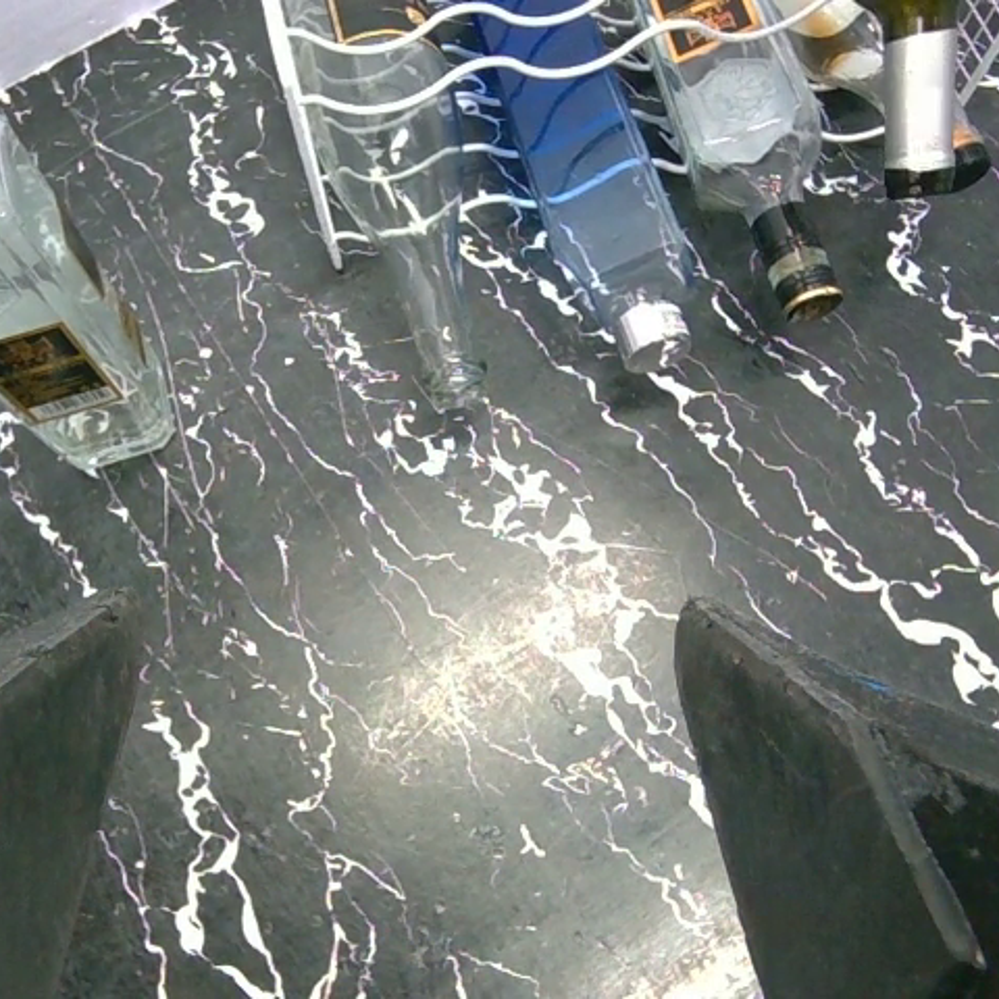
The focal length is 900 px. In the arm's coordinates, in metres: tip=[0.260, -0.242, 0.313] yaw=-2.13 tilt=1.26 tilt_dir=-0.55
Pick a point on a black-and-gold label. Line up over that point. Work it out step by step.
Black-and-gold label: at (50, 383)
Going straight down, the gripper lands at: (446, 780)
Offset right in the picture ≈ -0.174 m
Offset up in the picture ≈ 0.163 m
Picture right, in the arm's axes = (cos(yaw), sin(yaw)) = (cos(-2.13), sin(-2.13)) = (-0.531, -0.848)
Picture up, in the arm's axes = (-sin(yaw), cos(yaw)) = (0.848, -0.531)
Move = offset right · picture right + offset up · picture up = -0.174 · (-0.531, -0.848) + 0.163 · (0.848, -0.531) = (0.231, 0.061) m
Target = tip + move = (0.260, -0.242) + (0.231, 0.061) = (0.491, -0.181) m
Length of the move = √(0.231² + 0.061²) = 0.239 m
Lined up already (within 0.02 m)? 0.239 ≥ 0.02, so no
